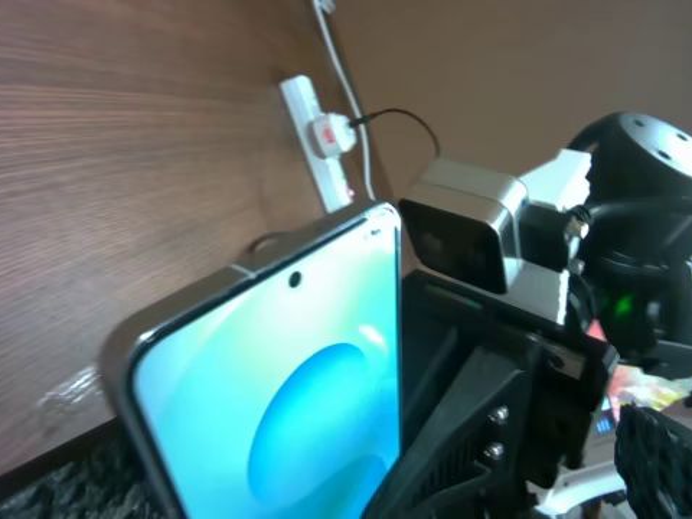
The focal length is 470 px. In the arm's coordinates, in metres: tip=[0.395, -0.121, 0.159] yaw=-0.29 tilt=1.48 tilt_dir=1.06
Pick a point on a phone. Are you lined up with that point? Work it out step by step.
Phone: pixel (250, 368)
Spot straight below the gripper: (308, 447)
Error right in the image ≈ -0.028 m
Error up in the image ≈ 0.000 m
Image right, in the arm's axes = (cos(yaw), sin(yaw)) = (cos(-0.29), sin(-0.29)) = (0.958, -0.286)
Image up, in the arm's axes = (-sin(yaw), cos(yaw)) = (0.286, 0.958)
Move = error right × image right + error up × image up = -0.028 × (0.958, -0.286) + 0.000 × (0.286, 0.958) = (-0.027, 0.008) m
New position = tip + move = (0.395, -0.121) + (-0.027, 0.008) = (0.368, -0.113) m
Length of the move = √((-0.027)² + 0.008²) = 0.028 m
Lined up (within 0.02 m)? 0.028 ≥ 0.02, so no
